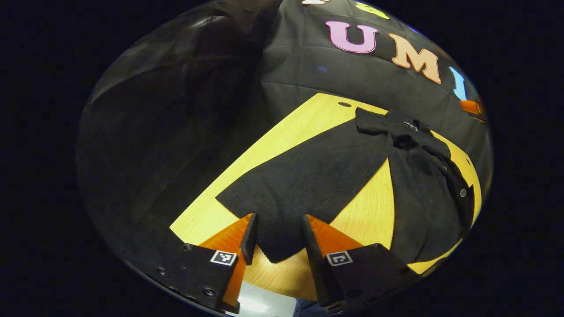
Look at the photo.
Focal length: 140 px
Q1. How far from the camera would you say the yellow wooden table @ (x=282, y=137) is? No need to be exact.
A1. 24 centimeters

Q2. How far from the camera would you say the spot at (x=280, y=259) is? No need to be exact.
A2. 9 centimeters

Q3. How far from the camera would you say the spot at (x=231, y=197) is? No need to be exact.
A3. 14 centimeters

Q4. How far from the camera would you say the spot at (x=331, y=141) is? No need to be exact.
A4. 23 centimeters

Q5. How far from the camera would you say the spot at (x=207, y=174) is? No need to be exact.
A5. 48 centimeters

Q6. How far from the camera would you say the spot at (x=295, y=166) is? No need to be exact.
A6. 18 centimeters

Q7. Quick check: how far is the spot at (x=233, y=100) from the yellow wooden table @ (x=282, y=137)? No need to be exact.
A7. 45 centimeters

